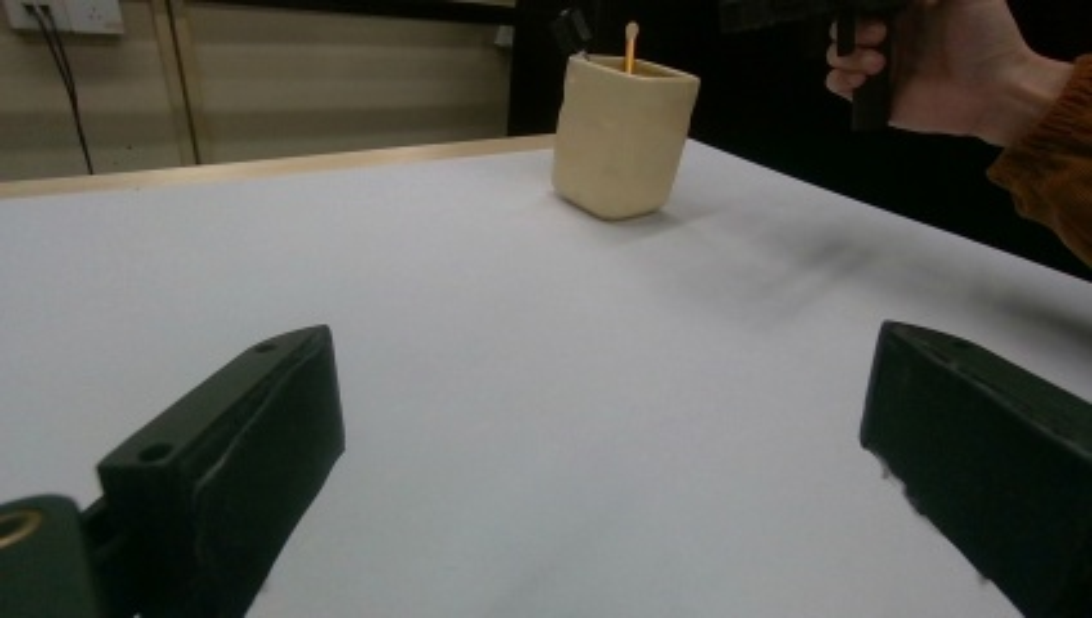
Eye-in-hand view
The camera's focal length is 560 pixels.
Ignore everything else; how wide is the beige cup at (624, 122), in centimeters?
Close to 9.8 centimeters.
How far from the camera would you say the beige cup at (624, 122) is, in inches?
About 15.6 inches from the camera.
